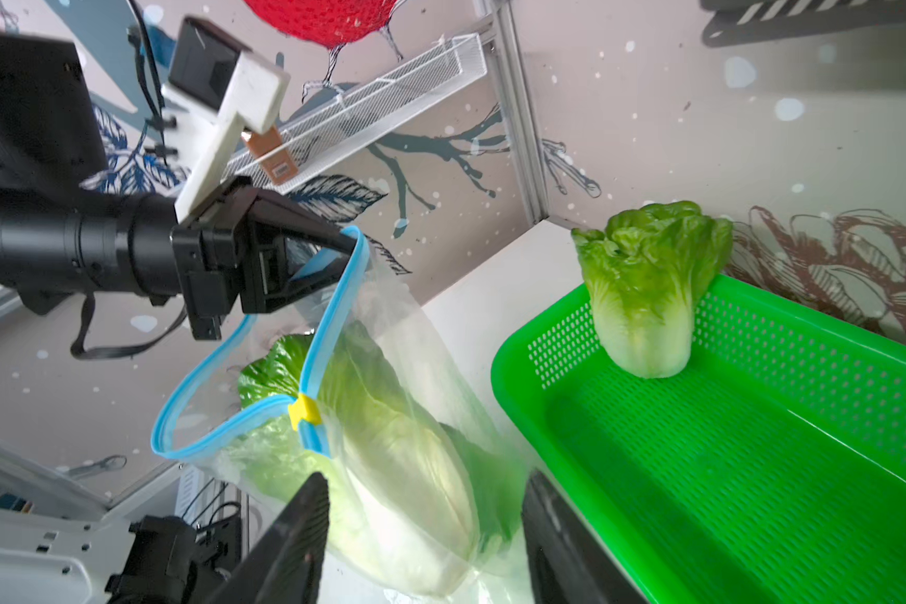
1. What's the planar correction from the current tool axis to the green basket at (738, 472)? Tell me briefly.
Shift 29.6cm to the right and 20.4cm down.
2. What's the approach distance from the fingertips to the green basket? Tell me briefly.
Approximately 16.2cm.
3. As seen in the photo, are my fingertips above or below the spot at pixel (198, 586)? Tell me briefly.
In the photo, the fingertips are above the spot at pixel (198, 586).
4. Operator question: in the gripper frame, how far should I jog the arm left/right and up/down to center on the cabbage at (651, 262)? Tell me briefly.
It's 21.9cm to the right and 4.3cm down.
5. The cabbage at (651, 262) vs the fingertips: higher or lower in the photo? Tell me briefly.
In the photo, the cabbage at (651, 262) appears higher than the fingertips.
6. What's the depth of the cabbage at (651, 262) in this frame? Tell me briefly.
It's 33.9cm away.
